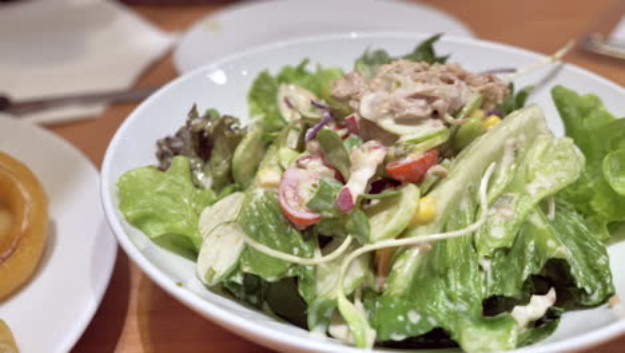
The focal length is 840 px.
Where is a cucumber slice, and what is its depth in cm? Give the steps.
Position in the image: (219, 240)
Endpoints: (211, 285), (230, 194)
Size in pixels = √((230 − 211)² + (285 − 194)²) = 93 px
Real size ≈ 3.9 cm
Distance = focal length × real size / size in pixels = 840 × 3.9 / 93 = 35.2 cm
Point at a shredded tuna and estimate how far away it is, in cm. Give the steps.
Position in the image: (417, 90)
Endpoints: (333, 94), (506, 87)
Size in pixels = √((506 − 333)² + (94 − 87)²) = 173 px
Real size ≈ 7.8 cm
Distance = focal length × real size / size in pixels = 840 × 7.8 / 173 = 37.9 cm
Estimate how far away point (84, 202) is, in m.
0.436
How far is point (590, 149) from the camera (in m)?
0.403
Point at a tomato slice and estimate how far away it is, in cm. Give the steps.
Position in the image: (298, 195)
Endpoints: (295, 169), (301, 227)
Size in pixels = √((301 − 295)² + (227 − 169)²) = 58 px
Real size ≈ 2.5 cm
Distance = focal length × real size / size in pixels = 840 × 2.5 / 58 = 36.2 cm
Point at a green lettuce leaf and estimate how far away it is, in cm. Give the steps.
Position in the image: (468, 179)
Endpoints: (386, 289), (530, 106)
Size in pixels = √((530 − 386)² + (289 − 106)²) = 233 px
Real size ≈ 10.2 cm
Distance = focal length × real size / size in pixels = 840 × 10.2 / 233 = 36.8 cm
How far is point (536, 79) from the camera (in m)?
0.454
